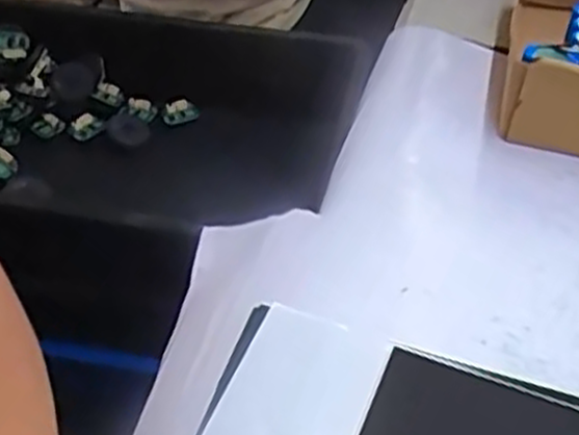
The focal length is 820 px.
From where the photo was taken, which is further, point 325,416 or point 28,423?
point 325,416

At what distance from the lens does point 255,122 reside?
74.9 cm

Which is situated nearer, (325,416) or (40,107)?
(325,416)

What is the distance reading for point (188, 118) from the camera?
0.773 m

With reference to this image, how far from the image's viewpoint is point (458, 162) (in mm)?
566

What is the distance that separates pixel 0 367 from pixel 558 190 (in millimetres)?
368

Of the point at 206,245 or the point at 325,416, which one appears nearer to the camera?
the point at 325,416

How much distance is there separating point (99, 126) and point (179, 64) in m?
0.095

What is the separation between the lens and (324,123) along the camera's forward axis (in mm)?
709

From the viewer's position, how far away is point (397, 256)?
49.0 cm

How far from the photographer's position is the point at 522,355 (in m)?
0.440

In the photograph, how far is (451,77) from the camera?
0.636 m

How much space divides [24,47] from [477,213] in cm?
45.3

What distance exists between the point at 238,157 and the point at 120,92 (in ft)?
0.459

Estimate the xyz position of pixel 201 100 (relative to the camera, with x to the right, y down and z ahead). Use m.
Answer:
(-0.083, -0.110, 0.774)

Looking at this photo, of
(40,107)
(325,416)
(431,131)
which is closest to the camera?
(325,416)

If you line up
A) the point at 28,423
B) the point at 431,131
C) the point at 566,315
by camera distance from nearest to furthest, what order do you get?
the point at 28,423 → the point at 566,315 → the point at 431,131

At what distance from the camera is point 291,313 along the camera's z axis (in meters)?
0.445

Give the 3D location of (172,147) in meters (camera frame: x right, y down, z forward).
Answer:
(-0.109, -0.065, 0.764)

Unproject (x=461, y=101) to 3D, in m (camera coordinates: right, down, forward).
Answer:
(0.129, -0.087, 0.615)

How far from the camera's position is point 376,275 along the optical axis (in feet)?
1.563

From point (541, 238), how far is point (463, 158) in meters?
0.087

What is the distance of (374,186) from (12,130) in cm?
37.5
